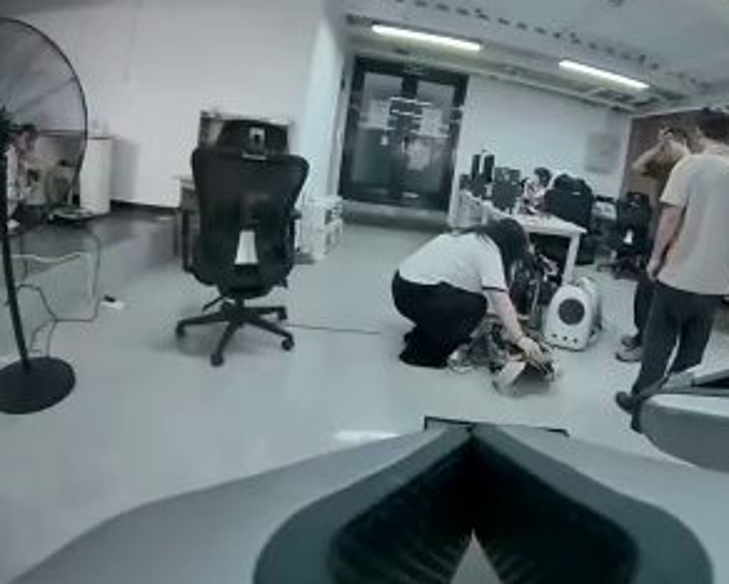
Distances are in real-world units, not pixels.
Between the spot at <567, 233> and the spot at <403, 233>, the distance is 2.99 m.
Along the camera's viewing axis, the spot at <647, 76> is 3.34 m out.
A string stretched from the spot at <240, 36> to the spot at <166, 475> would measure 3.58 m.
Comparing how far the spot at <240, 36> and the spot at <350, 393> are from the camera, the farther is the spot at <240, 36>.
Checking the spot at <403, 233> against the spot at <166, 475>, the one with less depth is the spot at <166, 475>.
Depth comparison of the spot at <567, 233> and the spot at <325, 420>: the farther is the spot at <567, 233>.
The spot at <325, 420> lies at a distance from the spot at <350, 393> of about 0.23 m.
